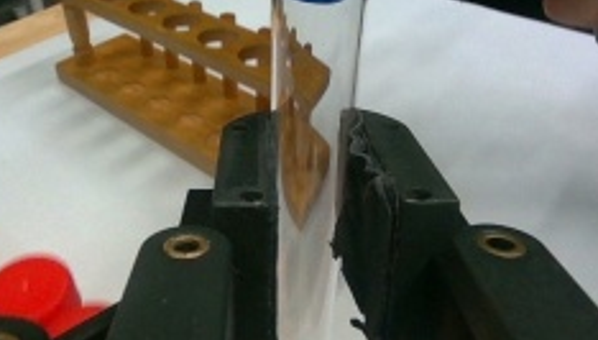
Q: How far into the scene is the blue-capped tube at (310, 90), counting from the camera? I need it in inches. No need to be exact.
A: It's about 3 inches away.
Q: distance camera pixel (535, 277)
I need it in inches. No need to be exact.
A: The camera is 3 inches from pixel (535, 277).
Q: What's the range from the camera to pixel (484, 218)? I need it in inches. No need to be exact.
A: I'd estimate 13 inches.
